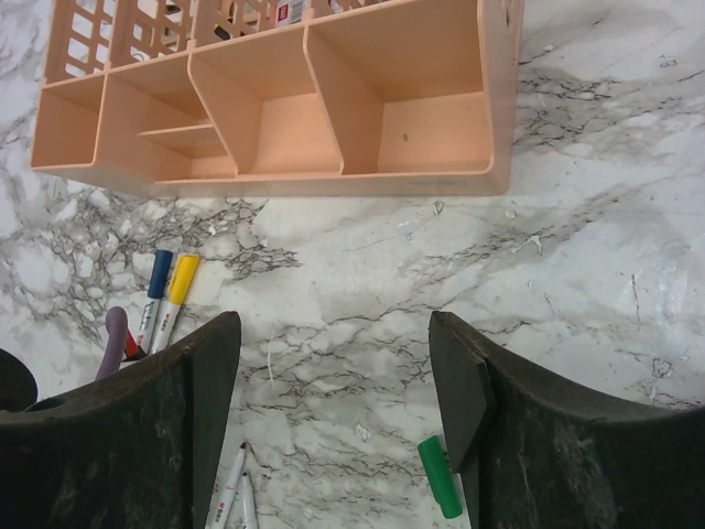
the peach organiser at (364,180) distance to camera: 0.241m.
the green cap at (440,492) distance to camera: 0.230m.
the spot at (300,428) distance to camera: 0.287m.
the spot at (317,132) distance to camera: 0.272m.
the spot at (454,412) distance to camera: 0.114m.
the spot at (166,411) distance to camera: 0.088m.
